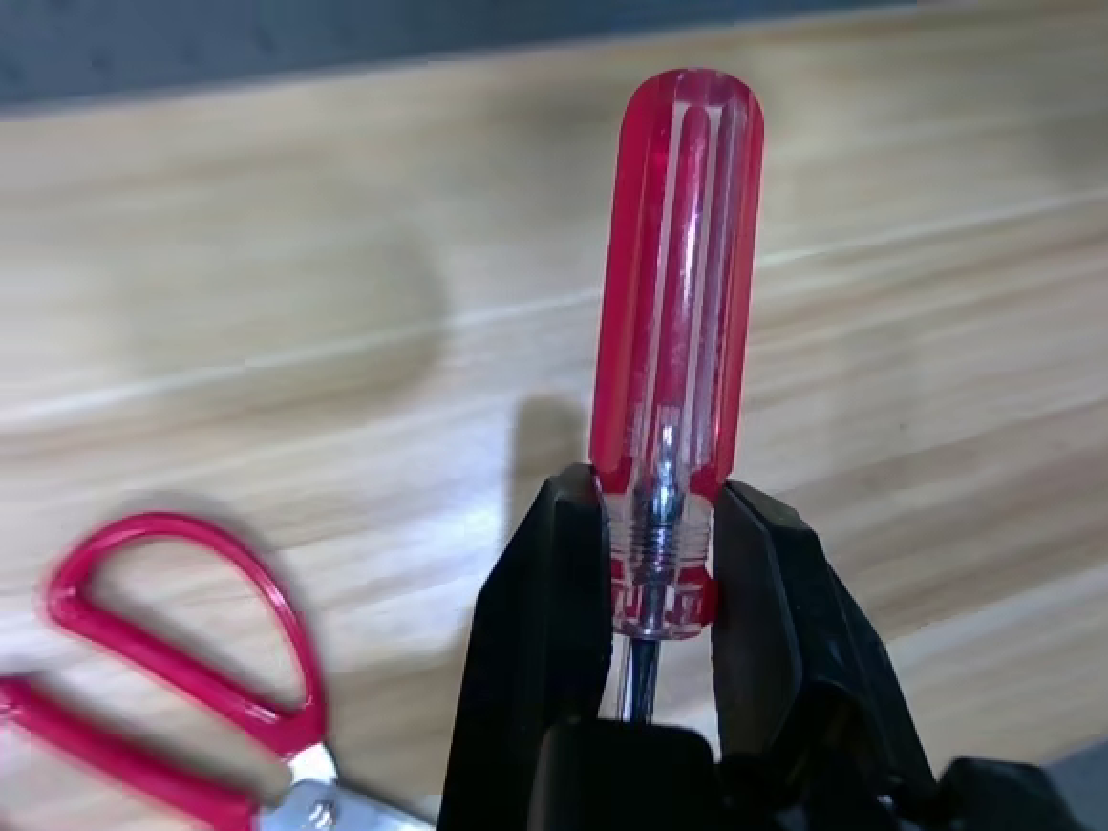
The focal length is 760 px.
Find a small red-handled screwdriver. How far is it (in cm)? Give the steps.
Pixel: (669, 383)
Edges: (595, 387), (737, 401)
Size in pixels = √((737 - 595)² + (401 - 387)²) = 143 px
True size ≈ 2.2 cm
Depth = focal length × true size / size in pixels = 760 × 2.2 / 143 = 11.7 cm
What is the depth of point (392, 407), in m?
0.236
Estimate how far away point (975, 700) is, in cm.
24.0
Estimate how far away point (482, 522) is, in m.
0.231
